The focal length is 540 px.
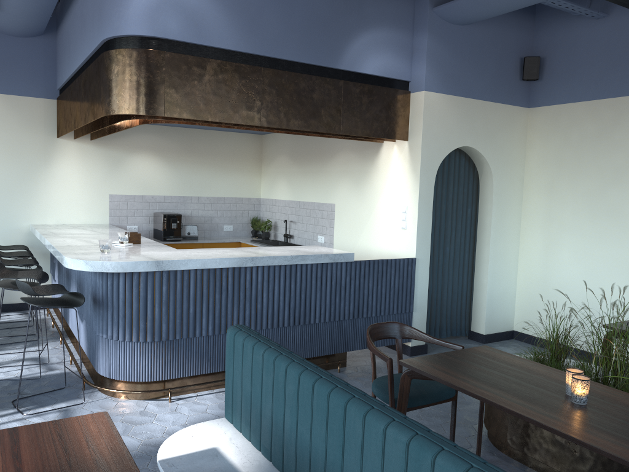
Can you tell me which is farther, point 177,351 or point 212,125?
point 212,125

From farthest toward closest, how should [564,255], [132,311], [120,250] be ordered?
[564,255]
[120,250]
[132,311]

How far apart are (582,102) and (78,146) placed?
19.8 feet

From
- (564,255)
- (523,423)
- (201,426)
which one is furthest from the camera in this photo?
(564,255)

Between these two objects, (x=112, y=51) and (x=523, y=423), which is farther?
(x=112, y=51)

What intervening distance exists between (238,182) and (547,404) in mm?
6447

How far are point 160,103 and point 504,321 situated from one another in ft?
14.7

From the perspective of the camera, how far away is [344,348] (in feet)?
16.9

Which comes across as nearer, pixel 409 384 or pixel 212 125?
pixel 409 384

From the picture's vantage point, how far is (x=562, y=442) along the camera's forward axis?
3174 mm

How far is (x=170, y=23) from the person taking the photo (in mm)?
4230

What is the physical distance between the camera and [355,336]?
5.20m

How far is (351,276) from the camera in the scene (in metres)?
5.10

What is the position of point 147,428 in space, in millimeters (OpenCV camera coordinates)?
(-1148, 1321, 3749)

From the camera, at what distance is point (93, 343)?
14.7 feet

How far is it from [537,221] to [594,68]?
169cm

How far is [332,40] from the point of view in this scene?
5.01 metres

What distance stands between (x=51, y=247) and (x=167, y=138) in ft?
10.6

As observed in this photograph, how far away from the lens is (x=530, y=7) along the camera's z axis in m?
6.07

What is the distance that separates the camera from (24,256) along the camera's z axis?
19.0 ft

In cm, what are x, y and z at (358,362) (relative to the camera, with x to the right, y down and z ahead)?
(43, 124, 532)

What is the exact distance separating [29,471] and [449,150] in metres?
4.81

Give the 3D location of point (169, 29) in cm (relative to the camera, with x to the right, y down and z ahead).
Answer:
(-113, -160, 423)
